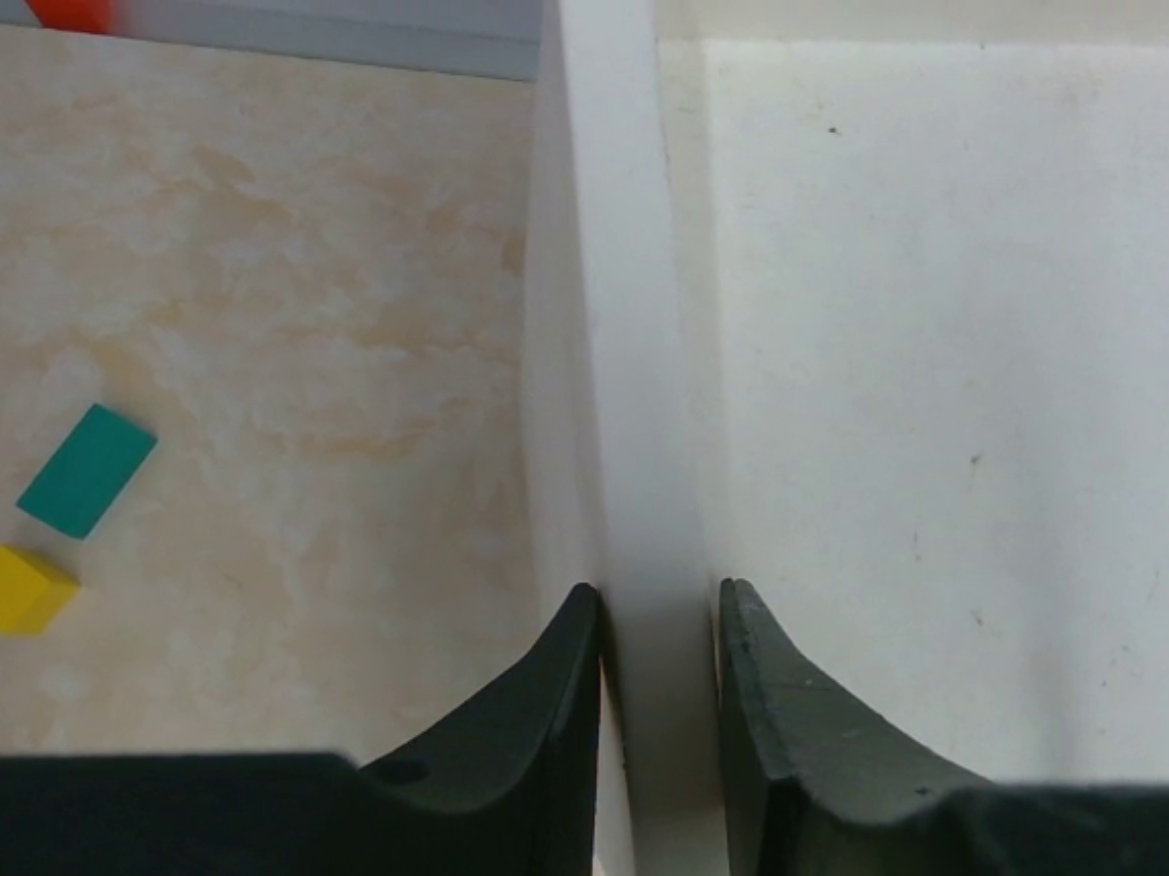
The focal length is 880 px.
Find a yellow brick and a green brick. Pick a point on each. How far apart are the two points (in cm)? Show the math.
Yellow brick: pixel (13, 589), depth ≈ 32.7 cm
Green brick: pixel (96, 459), depth ≈ 35.3 cm
Offset across the image ≈ 5.2 cm
Depth offset = 35.3 - 32.7 = 2.6 cm
Total distance = sqrt(offset across the image^2 + depth offset^2) = sqrt(5.2^2 + 2.6^2) = 5.8 cm
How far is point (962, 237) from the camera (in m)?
0.176
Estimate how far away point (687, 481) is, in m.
0.129
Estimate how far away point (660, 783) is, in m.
0.125
